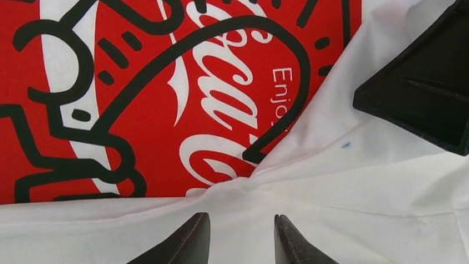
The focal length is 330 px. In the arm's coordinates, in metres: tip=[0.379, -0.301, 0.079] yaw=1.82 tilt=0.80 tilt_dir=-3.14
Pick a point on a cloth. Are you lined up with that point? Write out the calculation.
Cloth: pixel (405, 211)
Going straight down, the gripper lands at: (221, 198)
Error right in the picture ~ 0.145 m
Error up in the picture ~ -0.018 m
Picture right, in the arm's axes = (cos(yaw), sin(yaw)) = (cos(1.82), sin(1.82)) = (-0.247, 0.969)
Picture up, in the arm's axes = (-sin(yaw), cos(yaw)) = (-0.969, -0.247)
Move = error right * picture right + error up * picture up = 0.145 * (-0.247, 0.969) + (-0.018) * (-0.969, -0.247) = (-0.018, 0.145) m
New position = tip + move = (0.379, -0.301) + (-0.018, 0.145) = (0.361, -0.156) m
Distance to move = sqrt((-0.018)**2 + 0.145**2) = 0.146 m
Lined up (within 0.02 m)? 0.146 >= 0.02, so no
